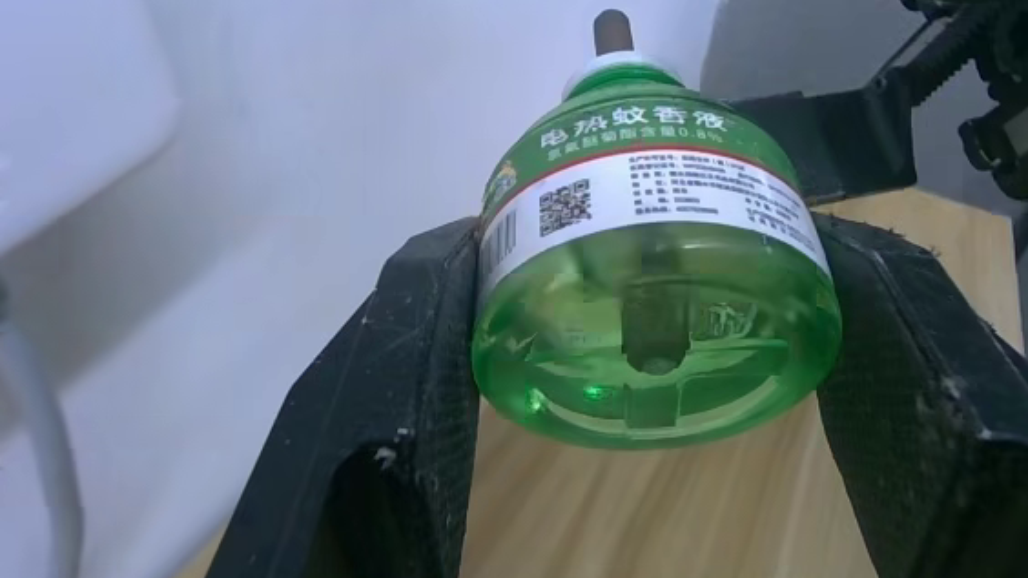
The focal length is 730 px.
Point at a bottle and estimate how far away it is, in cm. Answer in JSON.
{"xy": [657, 278], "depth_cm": 7.2}
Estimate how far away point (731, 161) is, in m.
0.079
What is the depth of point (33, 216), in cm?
14.0
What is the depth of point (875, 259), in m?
0.077
